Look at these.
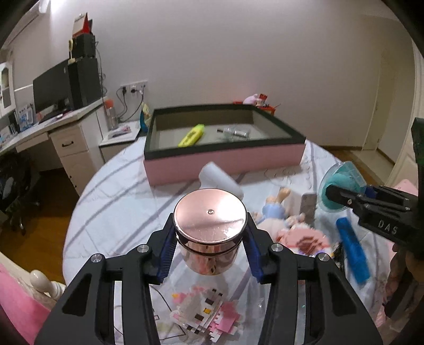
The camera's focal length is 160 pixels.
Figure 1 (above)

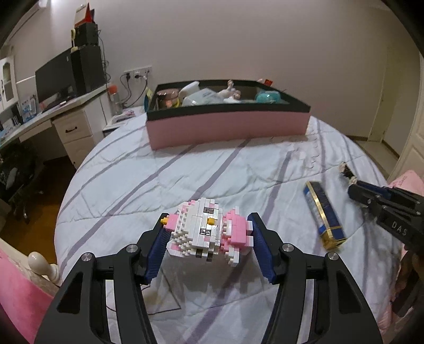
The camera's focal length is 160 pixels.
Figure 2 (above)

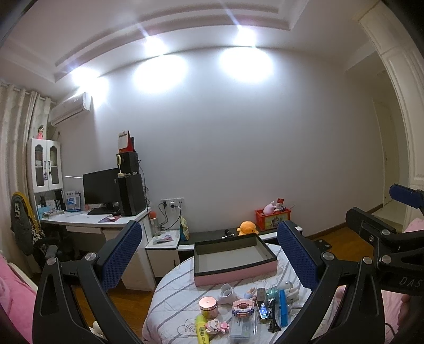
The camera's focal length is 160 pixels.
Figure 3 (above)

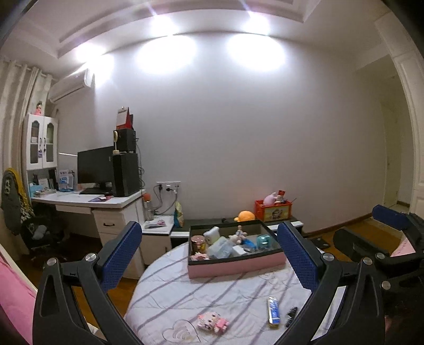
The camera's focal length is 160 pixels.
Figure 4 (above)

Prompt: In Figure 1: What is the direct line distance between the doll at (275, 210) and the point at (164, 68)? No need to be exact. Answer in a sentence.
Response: From the doll at (275, 210) to the point at (164, 68) it is 133 cm.

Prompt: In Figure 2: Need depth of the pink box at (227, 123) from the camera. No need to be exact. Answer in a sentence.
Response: The distance from the camera to the pink box at (227, 123) comes out to 23 cm.

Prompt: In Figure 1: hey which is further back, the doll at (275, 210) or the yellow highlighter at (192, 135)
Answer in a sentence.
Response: Of the doll at (275, 210) and the yellow highlighter at (192, 135), the one with the larger depth is the yellow highlighter.

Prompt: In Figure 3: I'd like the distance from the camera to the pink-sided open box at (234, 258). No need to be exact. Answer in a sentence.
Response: The pink-sided open box at (234, 258) appears at a camera distance of 58 cm.

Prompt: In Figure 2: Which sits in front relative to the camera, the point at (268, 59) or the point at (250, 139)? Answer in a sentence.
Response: Out of the point at (268, 59) and the point at (250, 139), closest to the camera is the point at (250, 139).

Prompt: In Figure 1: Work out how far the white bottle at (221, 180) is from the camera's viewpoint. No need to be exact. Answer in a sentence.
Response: The photo places the white bottle at (221, 180) at a depth of 18 cm.

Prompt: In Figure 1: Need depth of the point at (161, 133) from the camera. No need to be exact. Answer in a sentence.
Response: The point at (161, 133) appears at a camera distance of 38 cm.

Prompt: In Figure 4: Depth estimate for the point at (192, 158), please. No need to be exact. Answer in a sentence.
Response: The depth of the point at (192, 158) is 155 cm.

